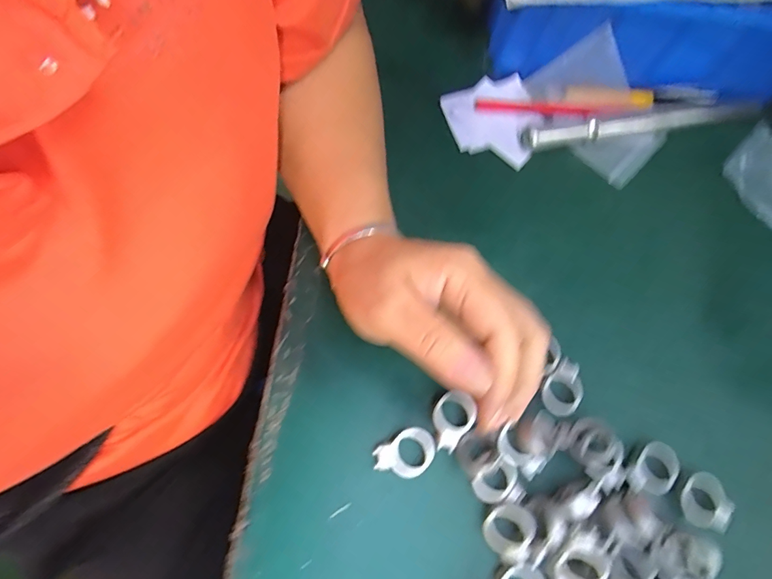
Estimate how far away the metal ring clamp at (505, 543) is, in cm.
23.8
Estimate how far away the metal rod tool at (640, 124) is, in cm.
36.1
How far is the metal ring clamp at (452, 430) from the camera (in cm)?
25.7
